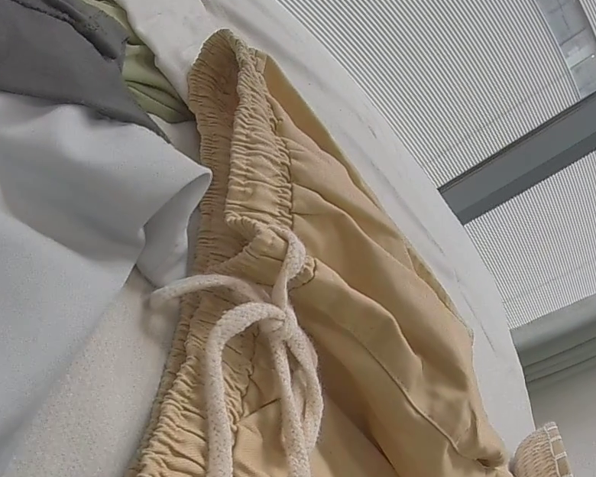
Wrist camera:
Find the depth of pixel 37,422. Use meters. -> 0.081 m.
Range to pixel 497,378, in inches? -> 26.9 in.
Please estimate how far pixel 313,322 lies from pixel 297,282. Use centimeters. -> 2.0 cm.
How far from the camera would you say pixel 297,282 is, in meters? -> 0.155 m.
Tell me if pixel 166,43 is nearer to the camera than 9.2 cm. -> Nope.
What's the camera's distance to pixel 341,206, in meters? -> 0.193 m.
